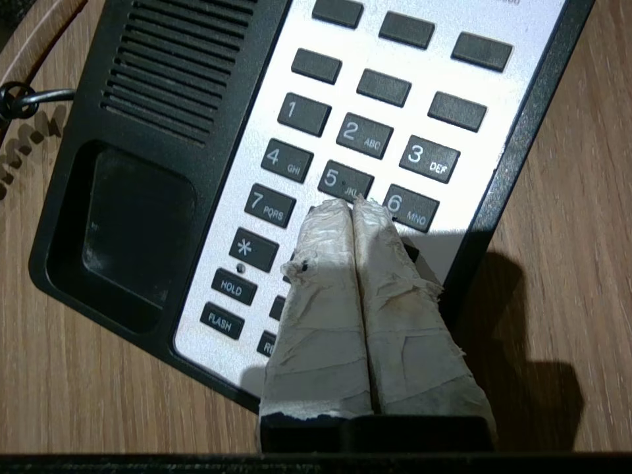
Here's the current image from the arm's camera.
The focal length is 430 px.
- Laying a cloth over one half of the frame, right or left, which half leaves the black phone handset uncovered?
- right
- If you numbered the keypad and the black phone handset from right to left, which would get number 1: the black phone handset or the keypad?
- the keypad
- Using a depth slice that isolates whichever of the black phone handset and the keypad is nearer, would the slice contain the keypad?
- yes
